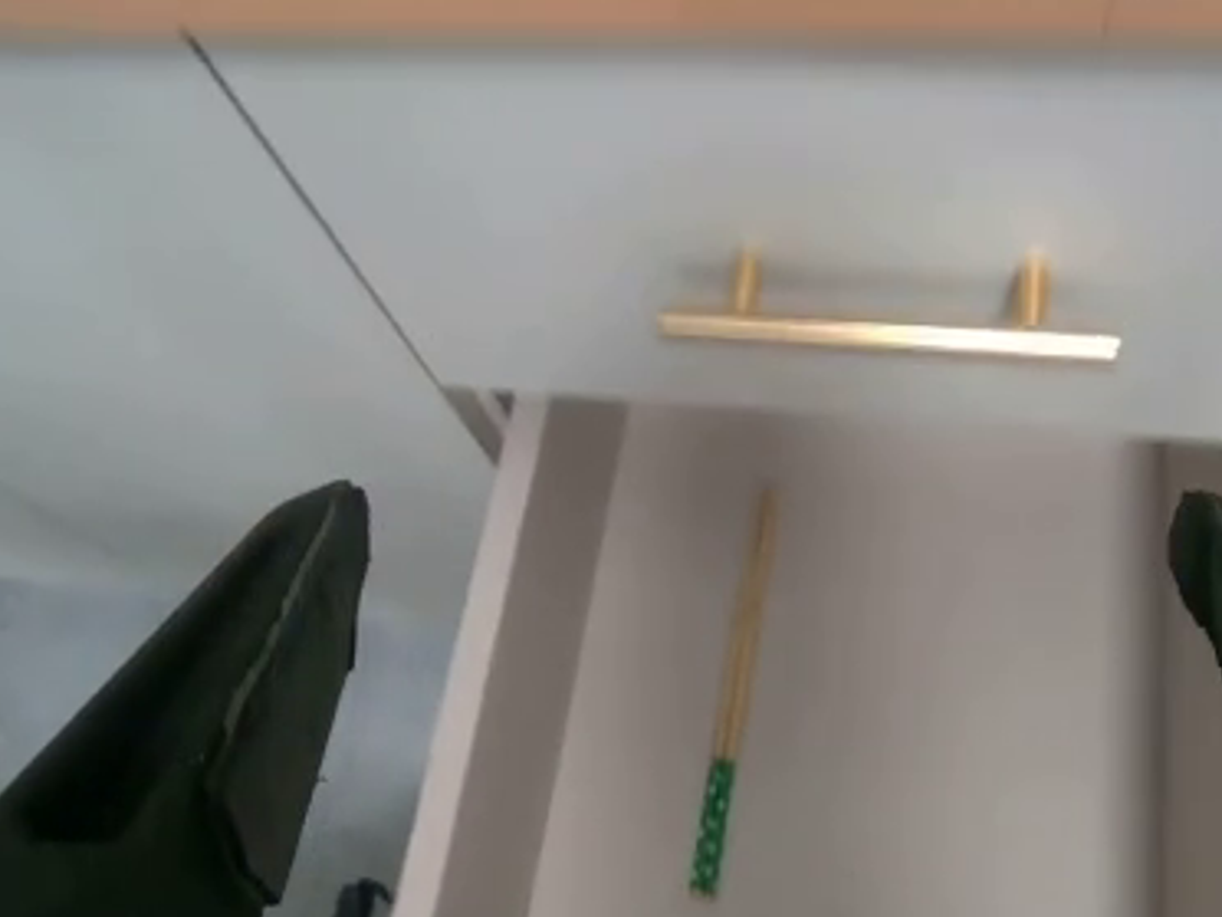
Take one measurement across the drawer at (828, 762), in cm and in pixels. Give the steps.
True span ≈ 36.5 cm
Endpoints: (432, 754), (1164, 770)
Apparent span = √((1164 - 432)² + (770 - 754)²) = 732 px
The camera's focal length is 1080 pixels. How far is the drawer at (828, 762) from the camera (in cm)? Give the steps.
Depth = focal length × true span / apparent span = 1080 × 36.5 / 732 = 53.9 cm
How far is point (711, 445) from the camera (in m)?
0.642
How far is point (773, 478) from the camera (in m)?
0.630
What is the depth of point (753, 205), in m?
0.295
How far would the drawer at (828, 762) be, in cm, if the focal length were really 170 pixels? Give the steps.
Depth = focal length × true span / apparent span = 170 × 36.5 / 732 = 8.5 cm
